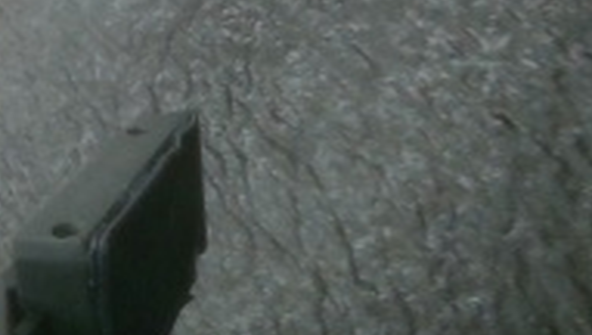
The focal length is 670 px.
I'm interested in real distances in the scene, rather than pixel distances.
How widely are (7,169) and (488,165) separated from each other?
13.5 cm

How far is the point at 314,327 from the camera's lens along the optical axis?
148mm

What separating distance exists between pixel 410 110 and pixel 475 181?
2.4cm

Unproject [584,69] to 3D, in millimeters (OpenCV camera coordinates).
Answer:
(60, -20, 133)

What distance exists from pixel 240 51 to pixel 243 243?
2.05 inches

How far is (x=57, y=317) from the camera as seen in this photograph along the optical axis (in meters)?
0.072

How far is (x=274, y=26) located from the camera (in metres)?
0.179

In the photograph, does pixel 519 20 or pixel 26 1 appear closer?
pixel 519 20

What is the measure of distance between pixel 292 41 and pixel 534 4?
6.3cm

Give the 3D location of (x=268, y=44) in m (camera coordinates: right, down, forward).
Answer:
(-0.007, -0.033, 0.179)

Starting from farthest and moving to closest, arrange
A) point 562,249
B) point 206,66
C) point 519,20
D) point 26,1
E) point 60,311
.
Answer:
point 26,1
point 206,66
point 519,20
point 562,249
point 60,311

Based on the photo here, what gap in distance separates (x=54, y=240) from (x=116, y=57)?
138 mm

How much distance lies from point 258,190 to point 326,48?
4.0cm

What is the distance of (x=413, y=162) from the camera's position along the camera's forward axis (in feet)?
0.494

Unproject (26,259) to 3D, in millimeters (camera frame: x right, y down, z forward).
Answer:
(-27, 9, 71)

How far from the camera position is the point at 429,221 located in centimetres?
14.4

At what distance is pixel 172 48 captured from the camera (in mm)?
192

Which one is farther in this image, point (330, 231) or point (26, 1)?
point (26, 1)

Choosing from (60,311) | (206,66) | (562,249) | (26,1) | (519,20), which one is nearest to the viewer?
(60,311)

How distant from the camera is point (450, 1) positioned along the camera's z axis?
156 mm

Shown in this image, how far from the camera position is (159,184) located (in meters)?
0.085

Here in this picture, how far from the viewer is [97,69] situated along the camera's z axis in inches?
7.91

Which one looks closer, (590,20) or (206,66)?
(590,20)
